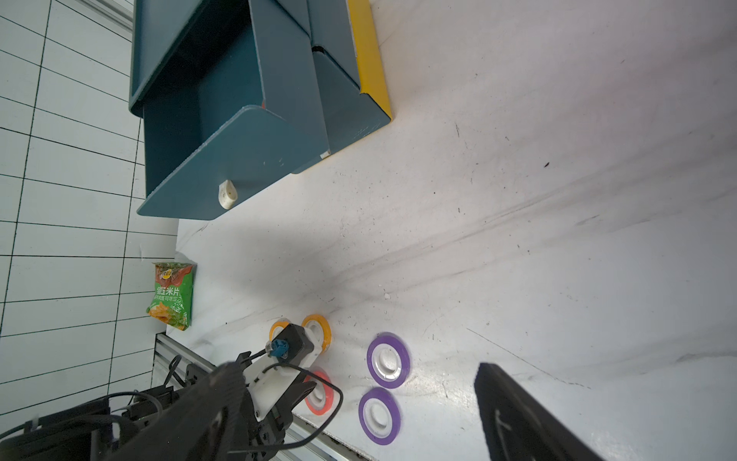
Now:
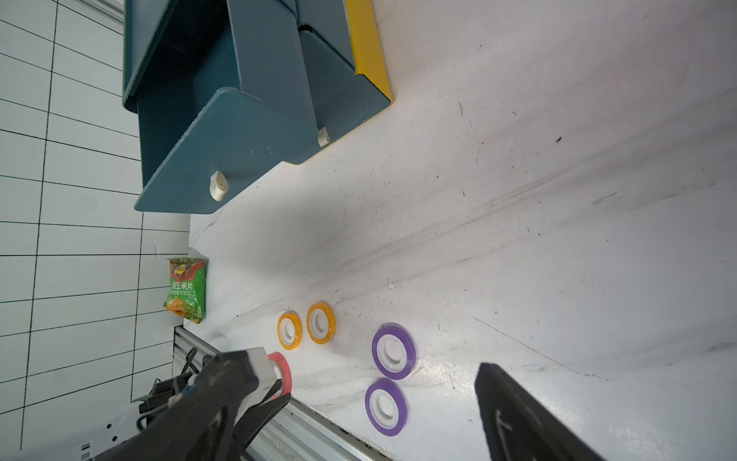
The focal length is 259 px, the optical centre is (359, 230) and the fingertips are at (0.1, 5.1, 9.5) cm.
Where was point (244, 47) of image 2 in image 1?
[267, 66]
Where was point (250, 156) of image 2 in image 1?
[261, 168]
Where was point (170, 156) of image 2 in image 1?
[183, 165]
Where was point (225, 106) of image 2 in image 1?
[248, 122]
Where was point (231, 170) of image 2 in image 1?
[240, 180]
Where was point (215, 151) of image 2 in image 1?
[229, 162]
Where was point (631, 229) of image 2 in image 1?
[610, 250]
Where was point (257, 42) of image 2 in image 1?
[278, 62]
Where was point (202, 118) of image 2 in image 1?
[223, 131]
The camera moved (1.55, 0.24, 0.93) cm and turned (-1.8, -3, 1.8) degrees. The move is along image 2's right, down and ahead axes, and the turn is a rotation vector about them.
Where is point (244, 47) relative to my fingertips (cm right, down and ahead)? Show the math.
Same point in image 1: (267, 66)
Lens distortion: small
With the camera's turn undone = (267, 66) rotated by (1.8, 3, -1.8) degrees = (275, 60)
Parallax in x = 275 - 244 = 31 px
Pixels from centre = 275 - 359 = -84 px
Depth = (focal length * move right - pixels from centre * move ahead) / parallax = (259 * 1.55 - (-84) * 0.93) / 31 = (401.45 - (-78.12)) / 31 = 479.57 / 31 = 15.5 cm
Right of the camera ~ -6.9 cm
Down from the camera ~ -10.3 cm
From the fingertips = (right, down, depth) - fingertips = (-6.9, -10.3, 15.5) - (0.1, 5.1, 9.5) = (-7.0, -15.4, 6.0) cm
Would closing now pinch that exact spot? no
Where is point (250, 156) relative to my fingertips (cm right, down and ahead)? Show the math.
Same point in image 1: (261, 168)
Lens distortion: small
With the camera's turn undone = (261, 168) rotated by (1.8, 3, -1.8) degrees = (274, 163)
Parallax in x = 274 - 250 = 24 px
Pixels from centre = 274 - 359 = -85 px
Depth = (focal length * move right - pixels from centre * move ahead) / parallax = (259 * 1.55 - (-85) * 0.93) / 24 = (401.45 - (-79.05)) / 24 = 480.5 / 24 = 20.0 cm
Right of the camera ~ -8.4 cm
Down from the camera ~ -5.3 cm
From the fingertips = (right, down, depth) - fingertips = (-8.4, -5.3, 20.0) - (0.1, 5.1, 9.5) = (-8.5, -10.4, 10.5) cm
Would closing now pinch that exact spot? no
